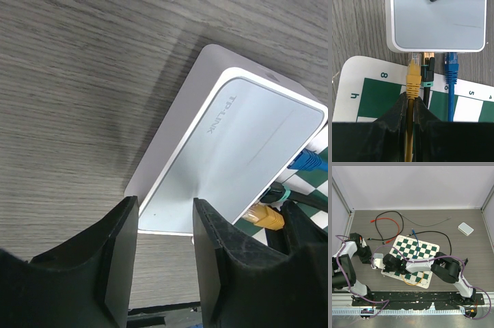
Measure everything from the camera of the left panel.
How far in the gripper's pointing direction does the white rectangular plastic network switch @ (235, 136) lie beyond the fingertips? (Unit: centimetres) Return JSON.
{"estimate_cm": 1.4}

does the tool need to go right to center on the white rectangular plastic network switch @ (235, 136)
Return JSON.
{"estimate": true}

